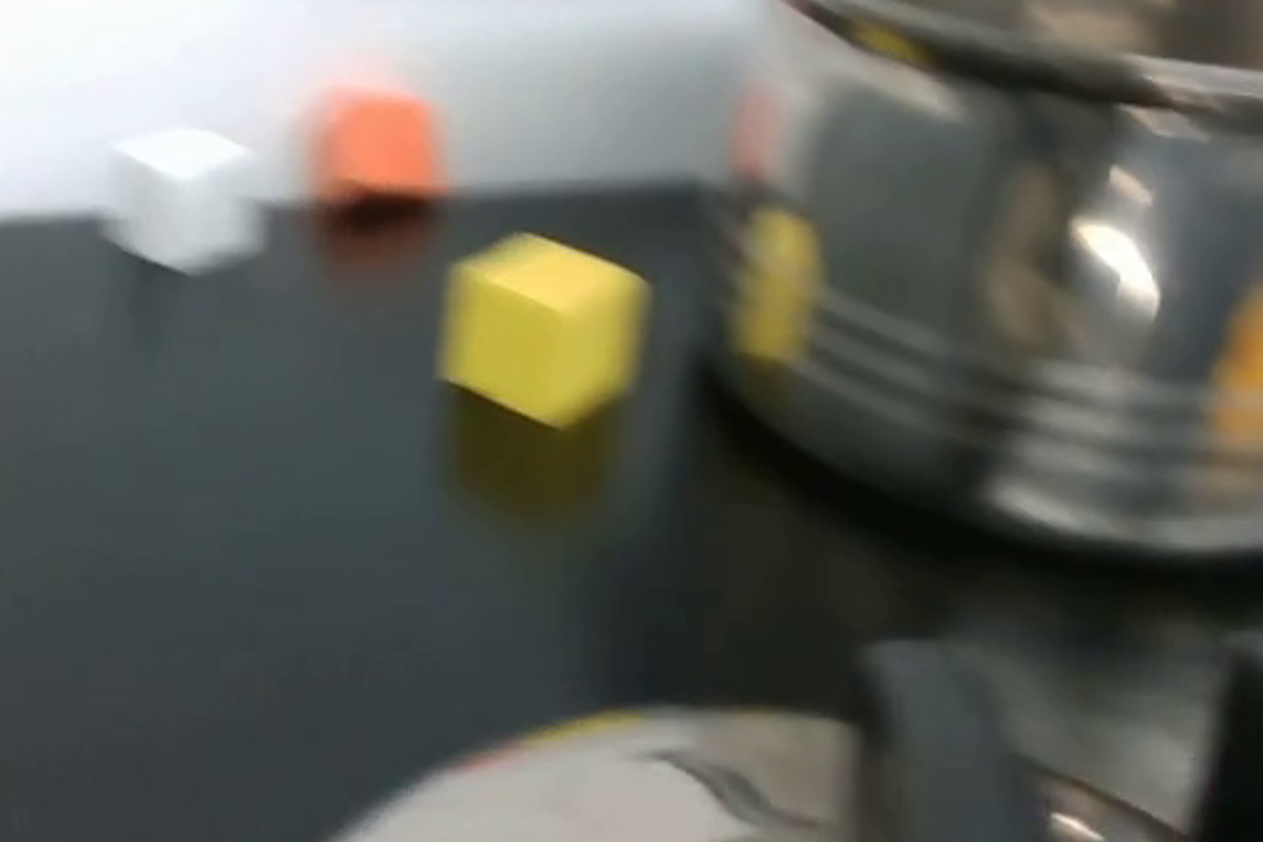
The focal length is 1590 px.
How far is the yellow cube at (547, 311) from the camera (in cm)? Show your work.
True span: about 5.0 cm
Endpoints: (513, 408), (570, 249)
Span in the image = sqrt((570 - 513)^2 + (408 - 249)^2) = 169 px
Distance from the camera = focal length * true span / span in the image = 1590 * 5.0 / 169 = 47.0 cm
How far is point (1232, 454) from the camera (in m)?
0.381
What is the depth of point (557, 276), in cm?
44.6
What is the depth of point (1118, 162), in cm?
35.4
